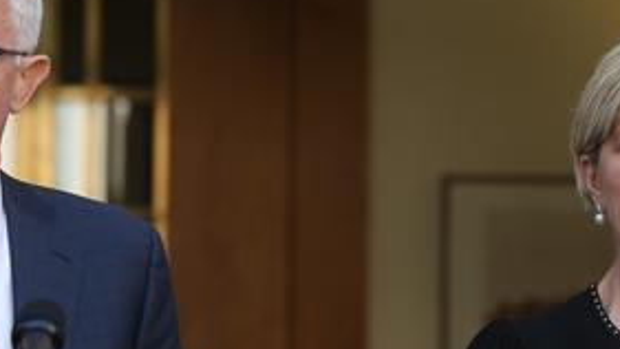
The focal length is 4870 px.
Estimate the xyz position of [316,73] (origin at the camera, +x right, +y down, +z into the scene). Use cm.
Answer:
(2, -29, 1385)

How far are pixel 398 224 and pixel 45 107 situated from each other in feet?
3.57

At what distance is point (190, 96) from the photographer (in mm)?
13827

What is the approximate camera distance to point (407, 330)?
13977 mm

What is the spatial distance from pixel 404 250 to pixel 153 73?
90cm

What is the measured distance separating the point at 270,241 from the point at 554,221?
0.98 metres

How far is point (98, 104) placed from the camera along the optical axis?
1382 centimetres

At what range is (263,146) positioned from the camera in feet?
45.5

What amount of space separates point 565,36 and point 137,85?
52.7 inches

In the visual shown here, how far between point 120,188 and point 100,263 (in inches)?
315

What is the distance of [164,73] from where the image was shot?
13.8 m

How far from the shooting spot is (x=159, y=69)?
1385cm

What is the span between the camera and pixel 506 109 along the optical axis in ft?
46.8

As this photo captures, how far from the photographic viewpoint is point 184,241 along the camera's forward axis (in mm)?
13741

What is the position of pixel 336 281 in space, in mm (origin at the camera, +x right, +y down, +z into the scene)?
(75, 304, 13828)

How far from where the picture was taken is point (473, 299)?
1413cm

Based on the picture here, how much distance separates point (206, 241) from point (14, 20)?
8036 millimetres

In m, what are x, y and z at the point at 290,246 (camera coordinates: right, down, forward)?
(-0.06, 0.20, 13.84)
